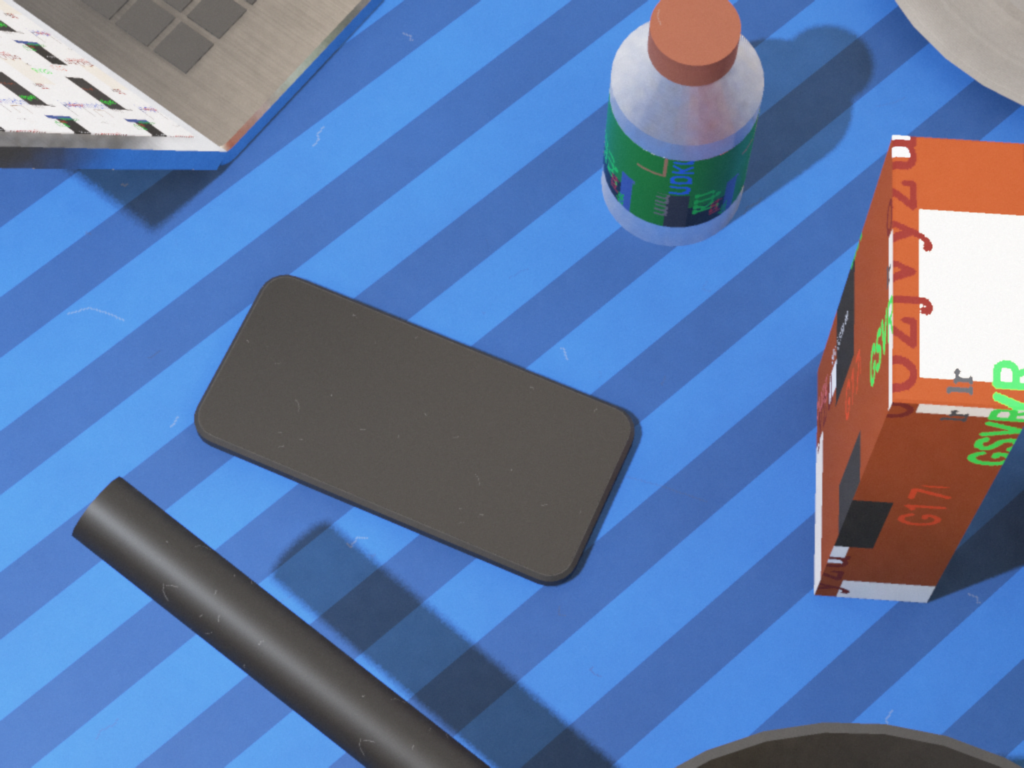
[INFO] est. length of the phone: 14.4 centimeters
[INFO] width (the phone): 7.0 centimeters
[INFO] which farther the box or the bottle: The bottle
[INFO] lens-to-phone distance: 80.6 centimeters
